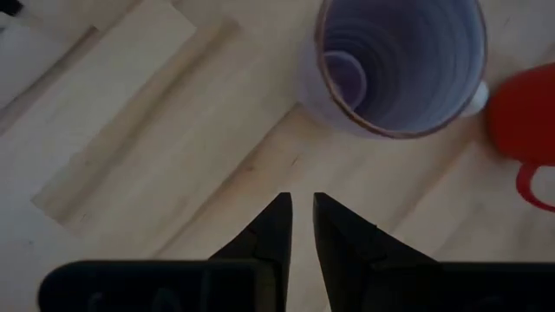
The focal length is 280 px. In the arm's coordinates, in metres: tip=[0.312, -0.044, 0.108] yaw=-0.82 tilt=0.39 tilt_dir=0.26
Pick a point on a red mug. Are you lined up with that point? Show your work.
Red mug: at (521, 105)
Spot straight below the gripper: (264, 181)
Offset right in the image ≈ 0.196 m
Offset up in the image ≈ 0.059 m
Image right, in the arm's axes = (cos(yaw), sin(yaw)) = (cos(-0.82), sin(-0.82)) = (0.682, -0.731)
Image up, in the arm's axes = (-sin(yaw), cos(yaw)) = (0.731, 0.682)
Move = offset right × image right + offset up × image up = 0.196 × (0.682, -0.731) + 0.059 × (0.731, 0.682) = (0.177, -0.103) m
Target = tip + move = (0.312, -0.044) + (0.177, -0.103) = (0.489, -0.147) m
Distance to move = √(0.177² + (-0.103)²) = 0.205 m
Lined up (within 0.02 m)? 0.205 ≥ 0.02, so no
